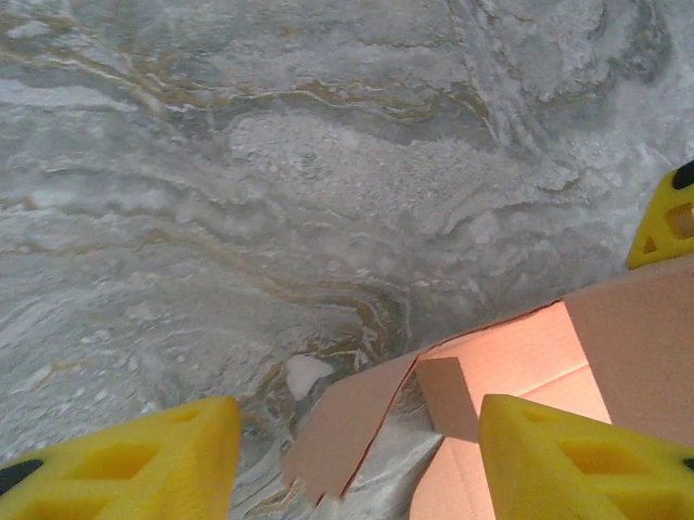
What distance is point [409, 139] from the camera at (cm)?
Close to 24.9 cm.
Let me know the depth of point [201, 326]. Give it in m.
Depth: 0.185 m.
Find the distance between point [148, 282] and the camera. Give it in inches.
7.2 in or so.
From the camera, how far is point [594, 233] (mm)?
Estimated at 278 mm.
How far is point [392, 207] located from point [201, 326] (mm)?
Roughly 115 mm.
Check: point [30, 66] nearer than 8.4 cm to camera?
No
